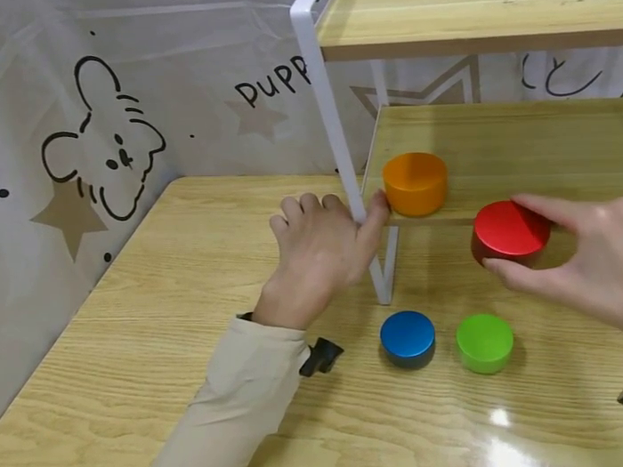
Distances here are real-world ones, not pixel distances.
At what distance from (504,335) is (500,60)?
1.145 feet

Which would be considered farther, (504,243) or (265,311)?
(265,311)

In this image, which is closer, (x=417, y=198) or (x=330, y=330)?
(x=417, y=198)

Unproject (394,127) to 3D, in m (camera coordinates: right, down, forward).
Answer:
(0.090, -0.129, 0.465)

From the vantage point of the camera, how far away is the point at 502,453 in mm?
366

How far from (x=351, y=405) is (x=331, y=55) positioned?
34.7 cm

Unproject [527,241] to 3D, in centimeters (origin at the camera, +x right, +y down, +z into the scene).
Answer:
(15.1, 0.7, 28.7)

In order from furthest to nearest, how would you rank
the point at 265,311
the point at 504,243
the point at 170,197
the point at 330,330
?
the point at 170,197, the point at 330,330, the point at 265,311, the point at 504,243

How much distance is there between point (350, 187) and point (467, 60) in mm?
279

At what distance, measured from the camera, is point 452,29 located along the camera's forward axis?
0.237m

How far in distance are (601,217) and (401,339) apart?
24.0 centimetres

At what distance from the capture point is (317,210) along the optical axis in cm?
39.4

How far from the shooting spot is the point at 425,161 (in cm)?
35.5

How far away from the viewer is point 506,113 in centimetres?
44.1

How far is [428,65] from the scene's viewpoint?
19.59 inches

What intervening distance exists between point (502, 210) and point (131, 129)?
0.579 metres

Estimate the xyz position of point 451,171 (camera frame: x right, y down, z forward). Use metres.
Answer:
(0.131, -0.065, 0.394)

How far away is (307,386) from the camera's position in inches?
18.10

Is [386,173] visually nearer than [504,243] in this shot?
No

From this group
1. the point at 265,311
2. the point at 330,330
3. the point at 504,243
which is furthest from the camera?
the point at 330,330

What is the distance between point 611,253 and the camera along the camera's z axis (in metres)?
0.227

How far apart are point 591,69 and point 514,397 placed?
1.402ft

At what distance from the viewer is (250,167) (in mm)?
715
